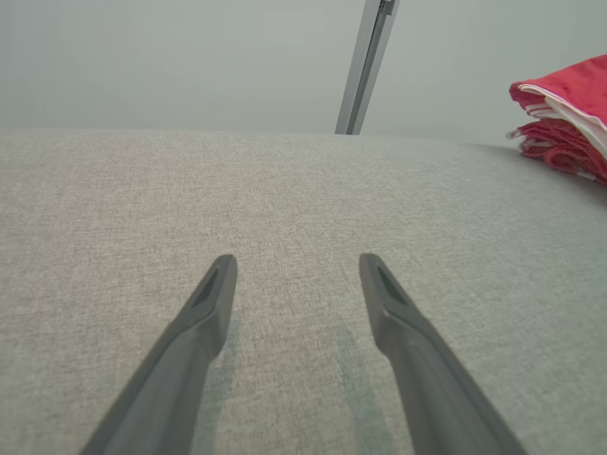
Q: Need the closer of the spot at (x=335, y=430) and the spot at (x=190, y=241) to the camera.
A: The spot at (x=335, y=430)
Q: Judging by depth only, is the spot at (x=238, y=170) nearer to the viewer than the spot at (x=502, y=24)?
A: Yes
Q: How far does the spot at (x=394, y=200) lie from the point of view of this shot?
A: 8.6 inches
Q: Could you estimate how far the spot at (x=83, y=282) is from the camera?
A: 5.1 inches
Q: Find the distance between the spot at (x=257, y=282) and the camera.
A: 5.6 inches
